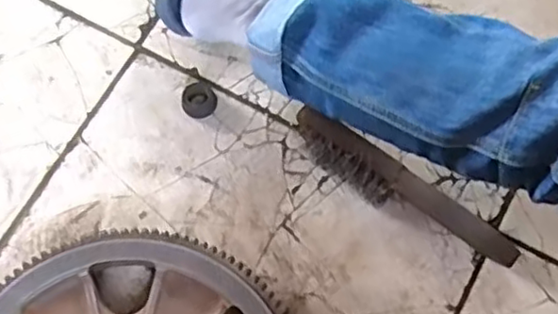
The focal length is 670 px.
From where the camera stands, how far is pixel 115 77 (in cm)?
69.3

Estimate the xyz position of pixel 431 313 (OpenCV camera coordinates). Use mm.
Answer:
(138, 141, 610)

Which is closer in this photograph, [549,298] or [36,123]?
[549,298]

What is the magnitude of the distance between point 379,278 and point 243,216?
140 millimetres

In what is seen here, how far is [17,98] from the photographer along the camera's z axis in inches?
27.10

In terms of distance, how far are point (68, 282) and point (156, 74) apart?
23.2 centimetres

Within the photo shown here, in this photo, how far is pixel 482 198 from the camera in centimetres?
64.0

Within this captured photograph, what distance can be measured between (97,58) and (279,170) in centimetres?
22.5

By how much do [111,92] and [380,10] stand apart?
0.30 metres

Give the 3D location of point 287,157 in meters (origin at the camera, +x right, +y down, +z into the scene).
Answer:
(0.008, 0.000, 0.663)

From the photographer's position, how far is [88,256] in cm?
58.5

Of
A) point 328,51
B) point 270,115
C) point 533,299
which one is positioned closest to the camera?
point 328,51

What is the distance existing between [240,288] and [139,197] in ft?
0.49

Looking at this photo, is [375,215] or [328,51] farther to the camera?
[375,215]

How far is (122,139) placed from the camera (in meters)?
0.67

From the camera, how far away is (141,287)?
2.035ft

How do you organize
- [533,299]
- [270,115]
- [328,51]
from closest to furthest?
[328,51] → [533,299] → [270,115]

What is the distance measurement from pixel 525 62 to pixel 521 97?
0.091 ft

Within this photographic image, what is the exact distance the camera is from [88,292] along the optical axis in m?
0.58

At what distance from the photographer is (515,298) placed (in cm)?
61.4

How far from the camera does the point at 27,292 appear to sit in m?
0.57

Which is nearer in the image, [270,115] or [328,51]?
[328,51]

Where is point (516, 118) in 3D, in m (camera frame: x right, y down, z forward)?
(0.159, -0.026, 0.454)
